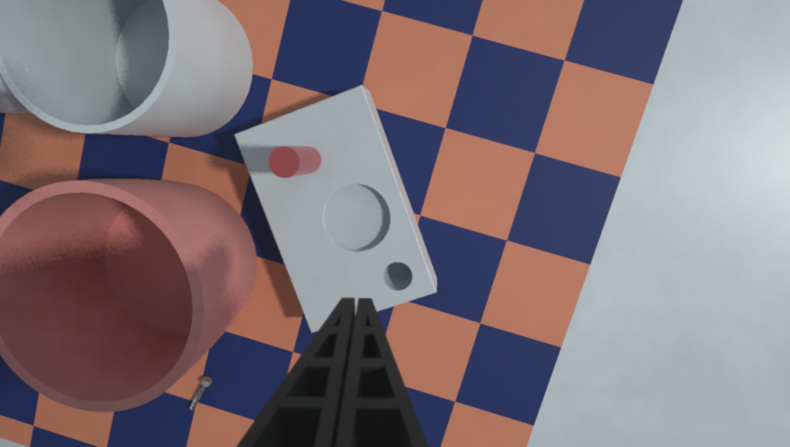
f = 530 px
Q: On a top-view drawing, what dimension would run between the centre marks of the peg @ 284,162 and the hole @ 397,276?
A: 3 inches.
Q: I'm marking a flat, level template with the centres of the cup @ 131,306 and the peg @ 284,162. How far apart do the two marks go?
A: 4 inches.
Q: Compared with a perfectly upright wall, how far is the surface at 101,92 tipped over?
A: 0 deg.
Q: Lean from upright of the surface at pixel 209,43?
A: 0 deg.
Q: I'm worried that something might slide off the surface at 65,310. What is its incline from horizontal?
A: 86 deg.
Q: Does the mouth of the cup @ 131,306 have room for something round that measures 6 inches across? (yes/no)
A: No.
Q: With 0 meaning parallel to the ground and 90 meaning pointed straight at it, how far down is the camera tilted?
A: 80 deg.
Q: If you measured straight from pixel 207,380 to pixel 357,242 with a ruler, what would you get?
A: 5 inches.
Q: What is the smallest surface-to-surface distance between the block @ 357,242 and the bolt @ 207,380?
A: 3 inches.
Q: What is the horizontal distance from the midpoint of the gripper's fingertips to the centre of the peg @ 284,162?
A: 2 inches.
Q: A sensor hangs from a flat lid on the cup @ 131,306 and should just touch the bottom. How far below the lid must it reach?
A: 3 inches.
